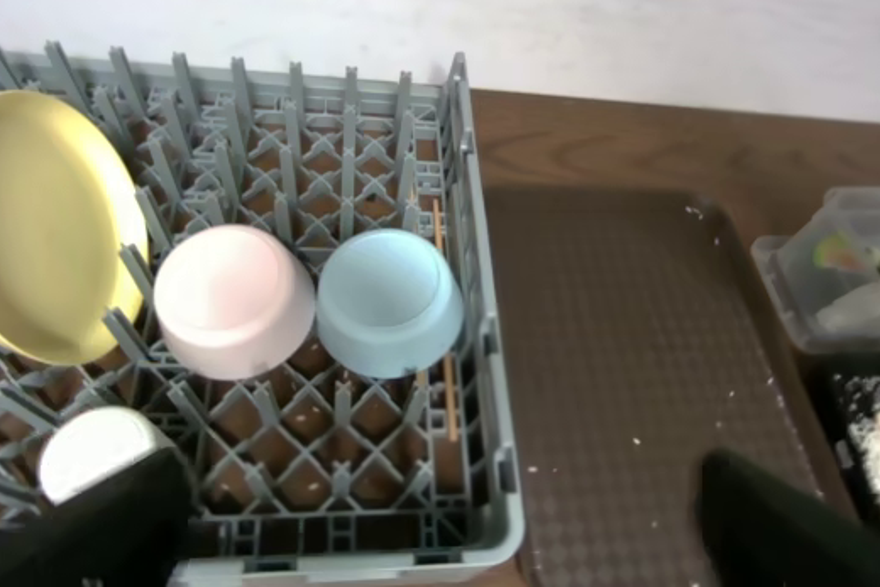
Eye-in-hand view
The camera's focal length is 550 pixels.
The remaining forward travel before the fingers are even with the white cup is 15.7 centimeters.
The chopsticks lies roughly 35.8 centimeters from the fingertips.
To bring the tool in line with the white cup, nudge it left.
